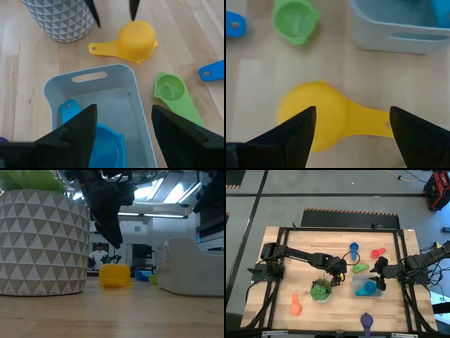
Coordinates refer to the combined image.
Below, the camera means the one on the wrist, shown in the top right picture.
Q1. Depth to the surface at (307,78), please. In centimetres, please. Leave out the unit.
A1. 20.1

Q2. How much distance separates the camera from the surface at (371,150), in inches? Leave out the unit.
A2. 7.5

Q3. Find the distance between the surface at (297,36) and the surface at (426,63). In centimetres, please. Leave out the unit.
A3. 17.6

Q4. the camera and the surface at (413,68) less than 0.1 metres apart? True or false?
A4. false

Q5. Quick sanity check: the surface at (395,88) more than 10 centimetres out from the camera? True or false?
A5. true

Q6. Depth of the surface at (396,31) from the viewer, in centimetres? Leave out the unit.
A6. 13.7

